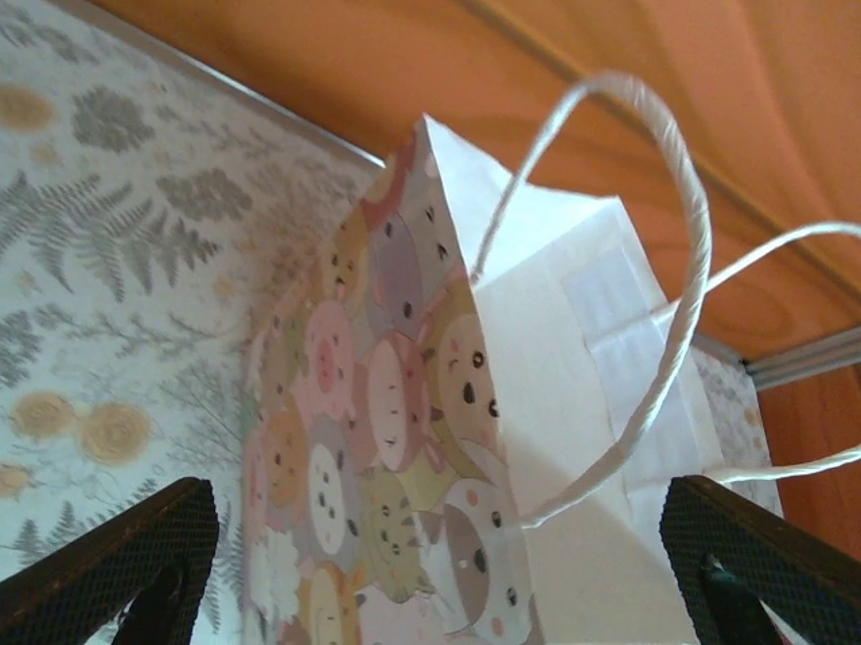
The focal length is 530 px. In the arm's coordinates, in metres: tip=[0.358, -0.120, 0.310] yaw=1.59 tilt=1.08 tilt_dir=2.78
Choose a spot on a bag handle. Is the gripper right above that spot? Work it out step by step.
Bag handle: at (626, 88)
Where the gripper would land: (158, 575)
Offset right in the picture ≈ 0.016 m
Offset up in the picture ≈ 0.077 m
Picture right, in the arm's axes = (cos(yaw), sin(yaw)) = (cos(1.59), sin(1.59)) = (-0.019, 1.000)
Picture up, in the arm's axes = (-sin(yaw), cos(yaw)) = (-1.000, -0.019)
Move = offset right × picture right + offset up × picture up = 0.016 × (-0.019, 1.000) + 0.077 × (-1.000, -0.019) = (-0.077, 0.015) m
Target = tip + move = (0.358, -0.120) + (-0.077, 0.015) = (0.281, -0.105) m
Length of the move = √((-0.077)² + 0.015²) = 0.078 m
Lined up (within 0.02 m)? 0.078 ≥ 0.02, so no
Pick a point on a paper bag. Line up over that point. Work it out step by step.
Paper bag: at (432, 406)
Where the gripper would land: (158, 575)
Offset right in the picture ≈ 0.041 m
Offset up in the picture ≈ 0.045 m
Picture right, in the arm's axes = (cos(yaw), sin(yaw)) = (cos(1.59), sin(1.59)) = (-0.019, 1.000)
Picture up, in the arm's axes = (-sin(yaw), cos(yaw)) = (-1.000, -0.019)
Move = offset right × picture right + offset up × picture up = 0.041 × (-0.019, 1.000) + 0.045 × (-1.000, -0.019) = (-0.046, 0.040) m
Target = tip + move = (0.358, -0.120) + (-0.046, 0.040) = (0.312, -0.080) m
Length of the move = √((-0.046)² + 0.040²) = 0.061 m
Already lined up (within 0.02 m)? 0.061 ≥ 0.02, so no
